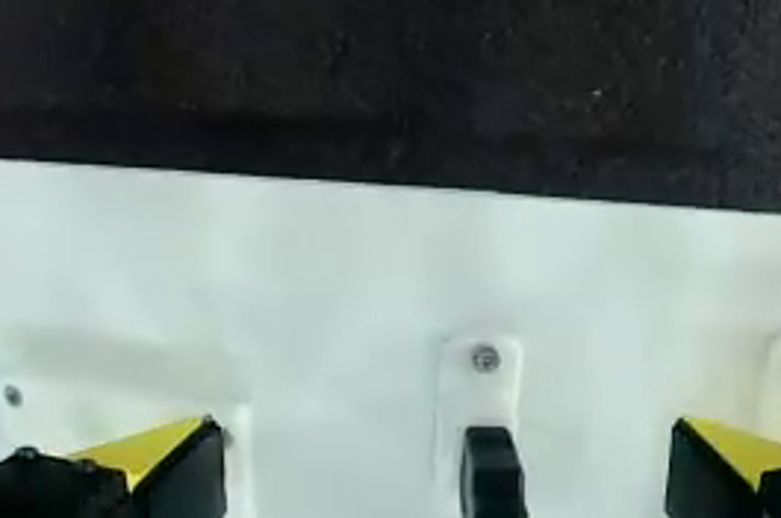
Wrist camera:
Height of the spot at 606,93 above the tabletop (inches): 0.0
